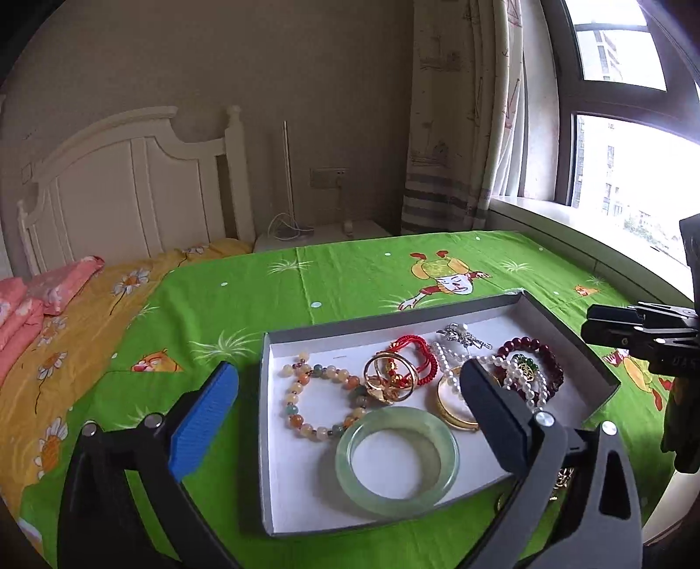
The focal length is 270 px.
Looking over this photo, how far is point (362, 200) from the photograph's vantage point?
1.160m

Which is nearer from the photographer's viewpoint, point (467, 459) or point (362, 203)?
point (467, 459)

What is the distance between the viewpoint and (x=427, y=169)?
849mm

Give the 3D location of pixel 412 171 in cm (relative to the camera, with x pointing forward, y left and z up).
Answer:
(89.5, -22.9, 42.4)

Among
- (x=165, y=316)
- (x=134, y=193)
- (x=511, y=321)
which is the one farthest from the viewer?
(x=134, y=193)

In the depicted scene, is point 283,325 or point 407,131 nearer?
point 283,325

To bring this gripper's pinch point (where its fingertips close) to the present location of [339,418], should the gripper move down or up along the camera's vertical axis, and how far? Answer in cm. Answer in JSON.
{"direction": "down", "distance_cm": 6.2}

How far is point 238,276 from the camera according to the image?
0.402m

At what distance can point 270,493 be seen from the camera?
0.378 feet

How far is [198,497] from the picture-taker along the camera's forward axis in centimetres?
12.0

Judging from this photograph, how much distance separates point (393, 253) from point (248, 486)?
0.404m

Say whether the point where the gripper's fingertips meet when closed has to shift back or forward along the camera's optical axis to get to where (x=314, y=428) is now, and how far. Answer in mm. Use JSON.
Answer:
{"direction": "forward", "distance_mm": 47}

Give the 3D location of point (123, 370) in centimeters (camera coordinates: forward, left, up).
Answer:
(21.3, 25.4, -9.1)

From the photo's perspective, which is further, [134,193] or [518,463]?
[134,193]

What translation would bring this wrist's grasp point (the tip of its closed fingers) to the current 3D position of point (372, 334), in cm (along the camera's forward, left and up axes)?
(12.2, -2.3, -0.8)

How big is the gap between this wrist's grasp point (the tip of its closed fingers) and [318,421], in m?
0.085

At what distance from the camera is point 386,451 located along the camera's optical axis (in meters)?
0.158

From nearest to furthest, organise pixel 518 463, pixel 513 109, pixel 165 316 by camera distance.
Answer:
pixel 518 463 < pixel 165 316 < pixel 513 109

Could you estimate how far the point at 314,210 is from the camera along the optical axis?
44.41 inches

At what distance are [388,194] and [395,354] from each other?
1.074m

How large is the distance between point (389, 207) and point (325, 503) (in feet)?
3.966

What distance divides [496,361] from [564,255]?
0.448m

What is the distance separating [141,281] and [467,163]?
1.200 meters

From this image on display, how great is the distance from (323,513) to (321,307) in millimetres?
232

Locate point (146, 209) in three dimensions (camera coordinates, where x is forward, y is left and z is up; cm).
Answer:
(89.2, 87.7, 34.3)

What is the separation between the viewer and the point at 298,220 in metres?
1.127

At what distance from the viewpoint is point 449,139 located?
2.547 feet
